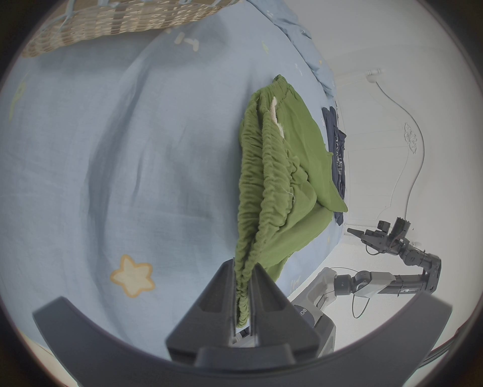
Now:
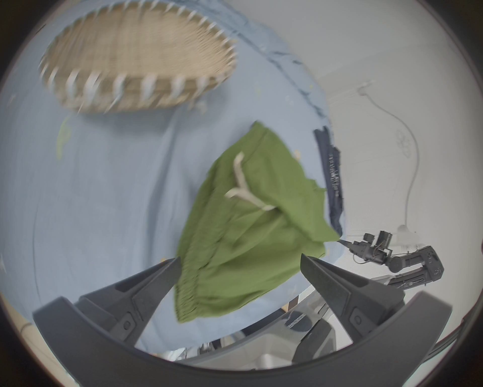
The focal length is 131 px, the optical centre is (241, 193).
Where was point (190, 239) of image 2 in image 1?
moved
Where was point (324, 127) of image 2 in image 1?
[331, 107]
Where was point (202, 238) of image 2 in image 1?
moved
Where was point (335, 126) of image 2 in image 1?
[340, 110]
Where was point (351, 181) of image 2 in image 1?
[353, 168]
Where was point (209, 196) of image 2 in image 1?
moved
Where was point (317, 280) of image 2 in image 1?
on the gripper
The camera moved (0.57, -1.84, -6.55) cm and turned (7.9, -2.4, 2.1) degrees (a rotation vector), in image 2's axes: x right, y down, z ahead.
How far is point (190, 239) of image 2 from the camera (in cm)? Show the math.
Same point in image 1: it moved, so can't triangulate
Depth by eye: about 13.9 cm
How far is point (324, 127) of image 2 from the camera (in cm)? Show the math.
Same point in image 1: (331, 107)
Lens distortion: too large to triangulate
Depth by eye: about 74.5 cm
